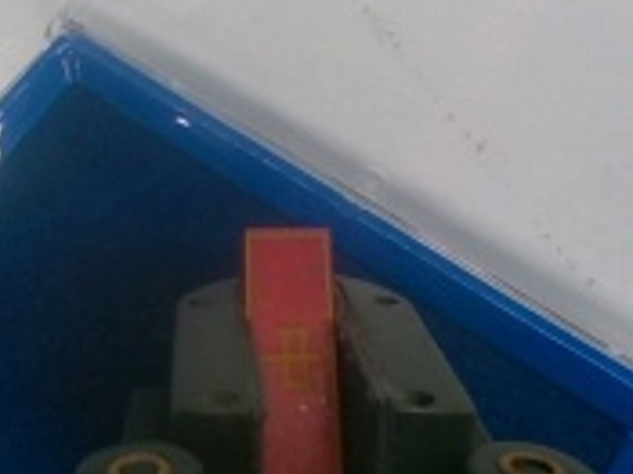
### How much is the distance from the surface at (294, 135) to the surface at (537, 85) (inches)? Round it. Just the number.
2

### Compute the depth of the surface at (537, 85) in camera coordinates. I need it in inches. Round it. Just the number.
7

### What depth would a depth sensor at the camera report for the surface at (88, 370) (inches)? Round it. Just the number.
5

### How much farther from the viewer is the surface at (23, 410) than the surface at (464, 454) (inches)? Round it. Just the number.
2

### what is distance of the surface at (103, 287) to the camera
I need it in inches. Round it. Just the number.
5

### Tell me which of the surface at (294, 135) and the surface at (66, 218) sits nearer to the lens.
surface at (66, 218)

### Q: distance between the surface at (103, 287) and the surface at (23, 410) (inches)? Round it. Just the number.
1

